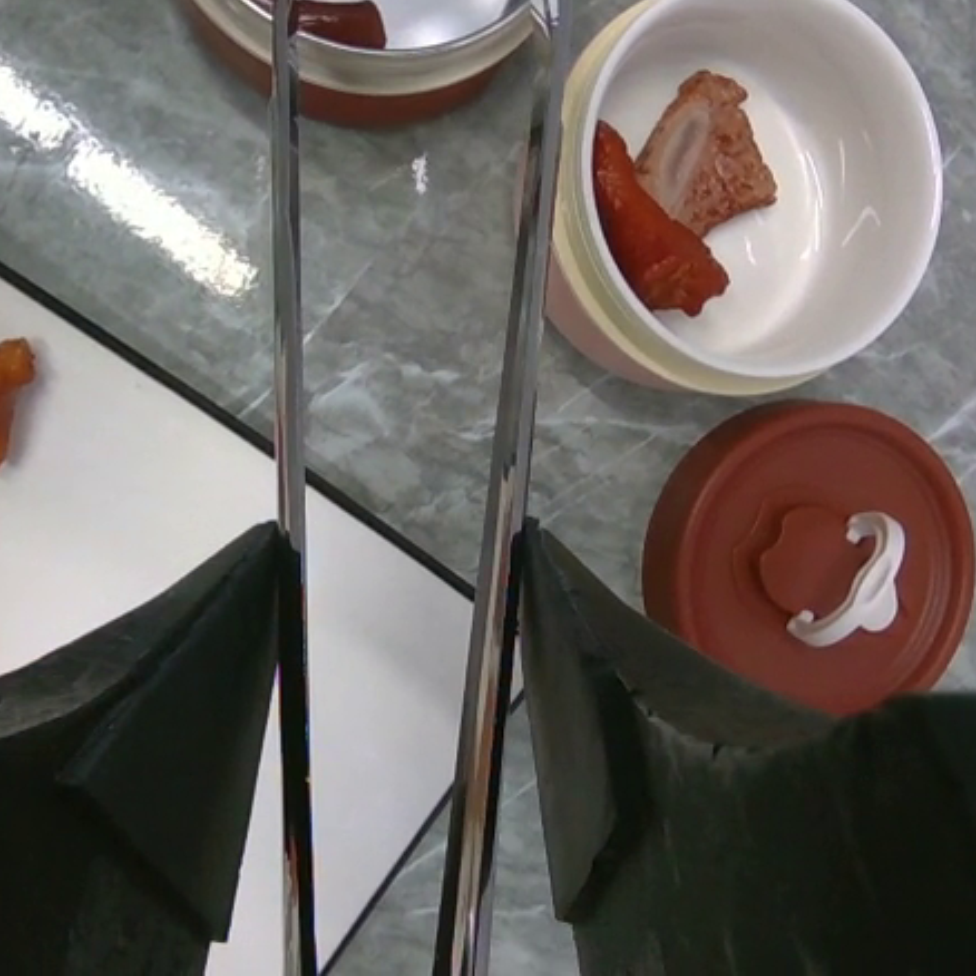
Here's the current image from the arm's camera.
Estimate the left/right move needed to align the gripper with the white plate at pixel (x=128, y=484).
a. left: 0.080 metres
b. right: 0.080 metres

a

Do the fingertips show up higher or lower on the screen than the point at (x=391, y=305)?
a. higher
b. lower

b

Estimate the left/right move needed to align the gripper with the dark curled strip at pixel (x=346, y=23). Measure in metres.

left: 0.019 metres

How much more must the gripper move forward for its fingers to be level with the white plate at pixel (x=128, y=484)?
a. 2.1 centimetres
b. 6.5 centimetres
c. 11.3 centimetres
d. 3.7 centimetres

b

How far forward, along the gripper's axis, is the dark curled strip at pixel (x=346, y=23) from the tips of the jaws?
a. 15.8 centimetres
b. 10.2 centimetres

a

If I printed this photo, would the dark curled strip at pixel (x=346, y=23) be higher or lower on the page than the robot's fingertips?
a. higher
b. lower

a

